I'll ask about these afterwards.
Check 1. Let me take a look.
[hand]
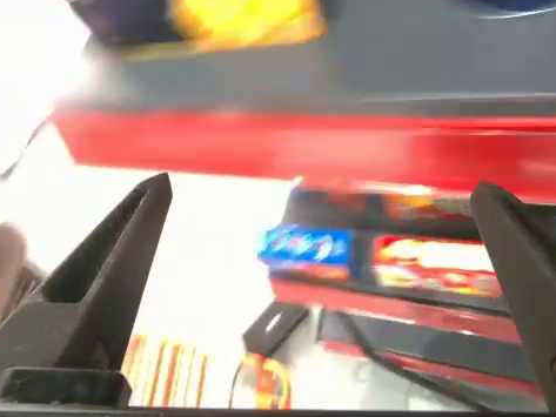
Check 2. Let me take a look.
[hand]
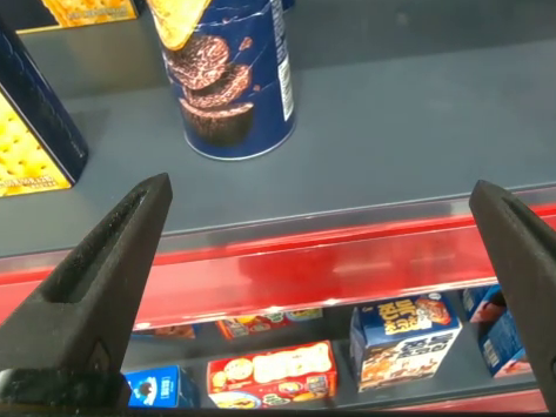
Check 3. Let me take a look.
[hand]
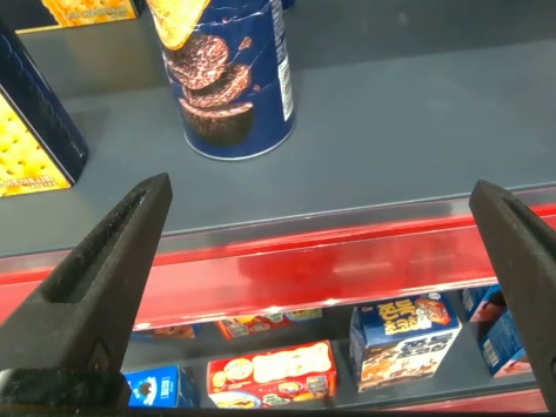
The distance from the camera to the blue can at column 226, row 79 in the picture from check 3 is 18.0 centimetres.
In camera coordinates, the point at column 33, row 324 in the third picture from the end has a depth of 7.5 centimetres.
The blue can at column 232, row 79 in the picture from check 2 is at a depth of 18.0 centimetres.
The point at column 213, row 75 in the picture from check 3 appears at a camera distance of 17.8 centimetres.
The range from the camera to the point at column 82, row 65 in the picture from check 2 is 30.4 centimetres.
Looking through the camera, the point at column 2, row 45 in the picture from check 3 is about 17.3 centimetres away.
